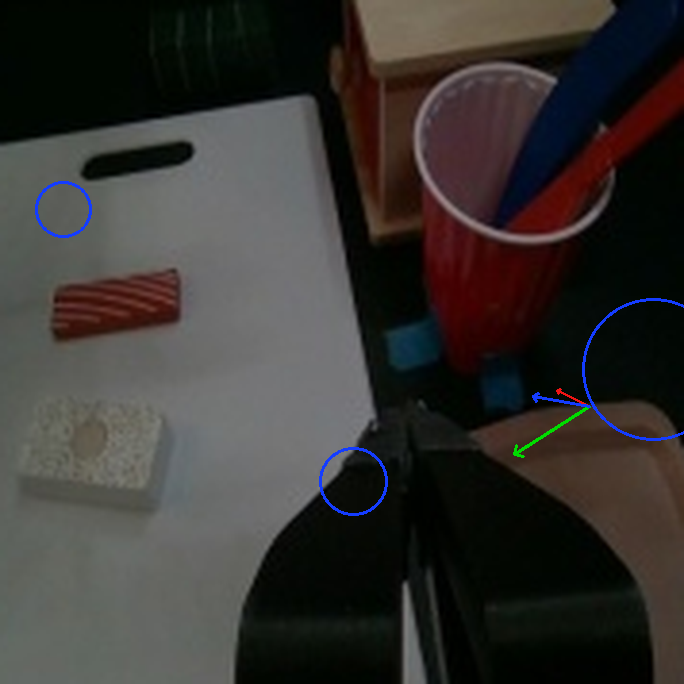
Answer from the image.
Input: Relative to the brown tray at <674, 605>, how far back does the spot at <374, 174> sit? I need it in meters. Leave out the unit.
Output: 0.116
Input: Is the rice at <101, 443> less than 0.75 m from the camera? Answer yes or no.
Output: Yes.
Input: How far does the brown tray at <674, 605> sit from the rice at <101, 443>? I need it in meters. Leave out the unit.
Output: 0.321
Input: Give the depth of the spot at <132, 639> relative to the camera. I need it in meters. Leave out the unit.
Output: 0.307
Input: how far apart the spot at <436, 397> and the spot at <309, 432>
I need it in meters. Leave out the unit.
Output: 0.079
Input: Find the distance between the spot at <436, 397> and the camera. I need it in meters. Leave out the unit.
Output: 0.368
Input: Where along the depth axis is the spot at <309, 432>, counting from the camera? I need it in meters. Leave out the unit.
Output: 0.359
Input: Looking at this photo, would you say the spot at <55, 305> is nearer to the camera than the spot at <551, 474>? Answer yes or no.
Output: No.
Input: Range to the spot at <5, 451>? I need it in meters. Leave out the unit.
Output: 0.363
